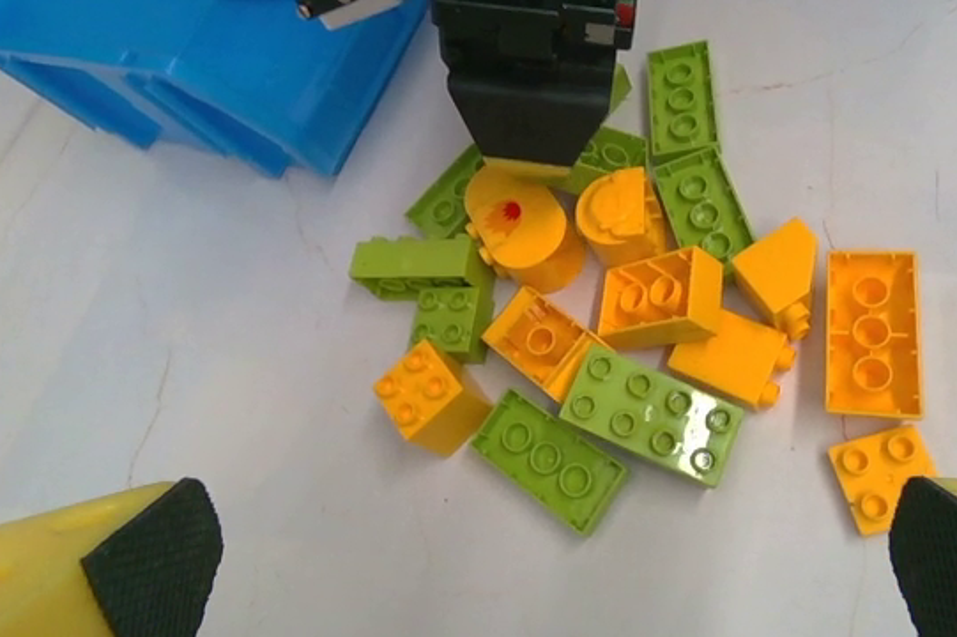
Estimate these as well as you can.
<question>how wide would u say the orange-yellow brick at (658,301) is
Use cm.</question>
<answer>4 cm.</answer>
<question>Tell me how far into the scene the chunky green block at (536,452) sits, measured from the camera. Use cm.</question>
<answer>29 cm.</answer>
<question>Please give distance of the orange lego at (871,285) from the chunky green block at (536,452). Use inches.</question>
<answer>6 in.</answer>
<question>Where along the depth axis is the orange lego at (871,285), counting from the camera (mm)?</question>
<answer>266 mm.</answer>
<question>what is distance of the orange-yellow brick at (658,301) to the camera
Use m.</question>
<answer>0.28 m.</answer>
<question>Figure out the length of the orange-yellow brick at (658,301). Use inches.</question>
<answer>2 in.</answer>
